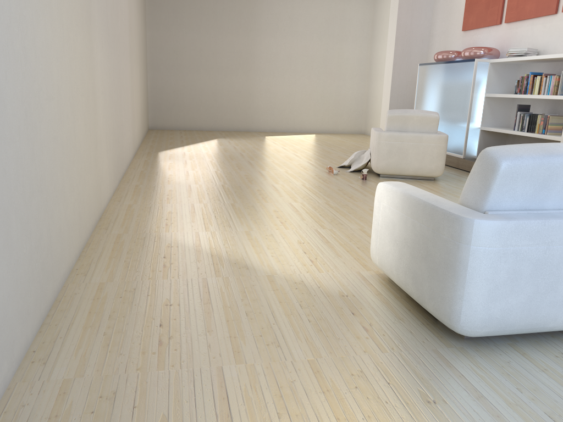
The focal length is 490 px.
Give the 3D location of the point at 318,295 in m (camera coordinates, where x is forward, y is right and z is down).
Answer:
(2.53, 0.19, 0.44)

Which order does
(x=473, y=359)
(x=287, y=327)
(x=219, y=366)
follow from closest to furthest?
(x=219, y=366), (x=473, y=359), (x=287, y=327)

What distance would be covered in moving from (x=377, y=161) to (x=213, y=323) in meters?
4.32

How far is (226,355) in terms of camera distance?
1934 millimetres

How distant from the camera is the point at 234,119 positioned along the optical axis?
11.9 metres

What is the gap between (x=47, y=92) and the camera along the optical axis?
2.27 m

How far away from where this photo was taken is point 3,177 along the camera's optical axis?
5.47 ft

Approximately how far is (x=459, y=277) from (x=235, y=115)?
34.0 feet

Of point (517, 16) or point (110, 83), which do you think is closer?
point (110, 83)

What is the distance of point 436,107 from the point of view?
307 inches

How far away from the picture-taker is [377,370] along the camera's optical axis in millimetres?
1874

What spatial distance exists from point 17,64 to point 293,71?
10.5 meters

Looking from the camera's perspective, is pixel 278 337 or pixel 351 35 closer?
pixel 278 337

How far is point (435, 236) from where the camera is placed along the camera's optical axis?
6.98 ft

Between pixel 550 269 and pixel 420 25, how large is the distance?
27.0 feet

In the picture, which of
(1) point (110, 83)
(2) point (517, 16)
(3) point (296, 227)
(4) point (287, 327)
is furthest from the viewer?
(2) point (517, 16)

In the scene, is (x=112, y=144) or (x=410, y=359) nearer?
(x=410, y=359)

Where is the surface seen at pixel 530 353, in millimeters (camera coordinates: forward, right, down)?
(2047, 1047, 597)

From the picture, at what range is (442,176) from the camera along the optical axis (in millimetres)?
6456

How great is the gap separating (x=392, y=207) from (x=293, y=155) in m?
5.53

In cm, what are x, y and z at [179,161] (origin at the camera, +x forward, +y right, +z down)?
(685, -143, -70)

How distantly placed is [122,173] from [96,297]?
11.0 ft

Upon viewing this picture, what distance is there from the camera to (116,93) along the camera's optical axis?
499cm
